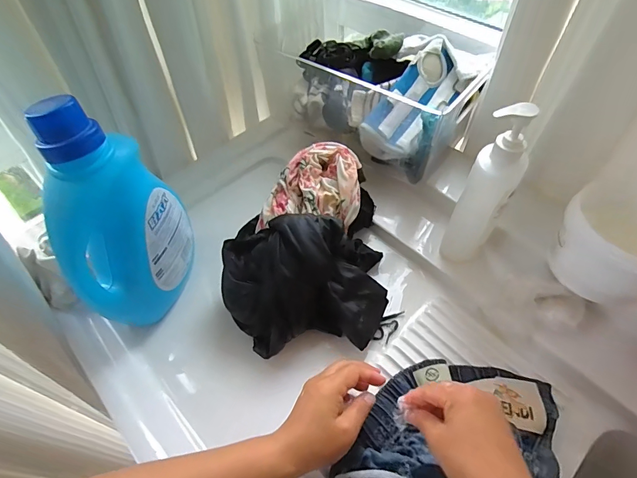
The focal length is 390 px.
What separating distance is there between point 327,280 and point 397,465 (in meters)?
0.209

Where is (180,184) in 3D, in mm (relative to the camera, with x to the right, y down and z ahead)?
(-244, -96, 682)

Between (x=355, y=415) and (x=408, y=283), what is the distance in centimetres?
45.8

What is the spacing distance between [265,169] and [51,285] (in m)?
0.393

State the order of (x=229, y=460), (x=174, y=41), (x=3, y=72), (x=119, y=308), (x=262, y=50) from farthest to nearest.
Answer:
(x=262, y=50), (x=174, y=41), (x=119, y=308), (x=3, y=72), (x=229, y=460)

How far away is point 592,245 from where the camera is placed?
467 mm

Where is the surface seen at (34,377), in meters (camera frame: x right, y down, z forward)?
(-0.458, 0.223, 0.614)

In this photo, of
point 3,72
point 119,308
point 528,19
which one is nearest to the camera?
point 3,72

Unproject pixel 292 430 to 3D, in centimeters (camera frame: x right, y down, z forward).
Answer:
(-2.5, 18.1, 37.4)

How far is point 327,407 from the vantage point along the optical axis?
1.239 ft

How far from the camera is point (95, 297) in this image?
0.469 metres

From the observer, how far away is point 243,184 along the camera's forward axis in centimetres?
71.9

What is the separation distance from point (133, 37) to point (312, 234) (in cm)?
34.6

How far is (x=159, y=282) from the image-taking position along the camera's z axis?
499mm

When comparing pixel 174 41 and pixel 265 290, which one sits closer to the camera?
pixel 265 290

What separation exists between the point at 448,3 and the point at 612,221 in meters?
0.560

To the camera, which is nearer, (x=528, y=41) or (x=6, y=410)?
(x=528, y=41)

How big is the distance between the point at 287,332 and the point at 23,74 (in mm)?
423

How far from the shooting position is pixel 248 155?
729 mm

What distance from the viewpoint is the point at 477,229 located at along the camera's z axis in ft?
1.696

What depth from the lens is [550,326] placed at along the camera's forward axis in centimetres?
49.6

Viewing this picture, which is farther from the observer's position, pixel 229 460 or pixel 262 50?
pixel 262 50

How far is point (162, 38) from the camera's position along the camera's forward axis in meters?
0.558
